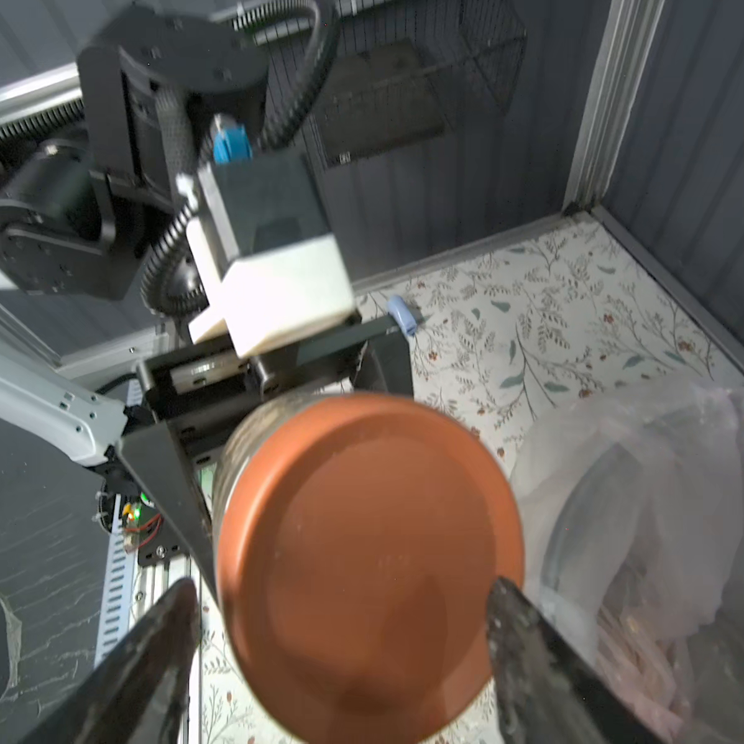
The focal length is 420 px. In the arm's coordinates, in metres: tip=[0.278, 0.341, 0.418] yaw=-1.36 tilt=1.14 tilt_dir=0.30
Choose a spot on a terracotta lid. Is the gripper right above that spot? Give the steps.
Terracotta lid: at (371, 532)
Spot straight below the gripper: (350, 604)
Gap right in the image ≈ 0.006 m
Gap up in the image ≈ 0.013 m
Image right, in the arm's axes = (cos(yaw), sin(yaw)) = (cos(-1.36), sin(-1.36)) = (0.209, -0.978)
Image up, in the arm's axes = (-sin(yaw), cos(yaw)) = (0.978, 0.209)
Move = gap right × image right + gap up × image up = 0.006 × (0.209, -0.978) + 0.013 × (0.978, 0.209) = (0.014, -0.003) m
Target = tip + move = (0.278, 0.341) + (0.014, -0.003) = (0.292, 0.338) m
Length of the move = √(0.014² + (-0.003)²) = 0.014 m
Lined up (within 0.02 m)? 0.014 < 0.02, so yes
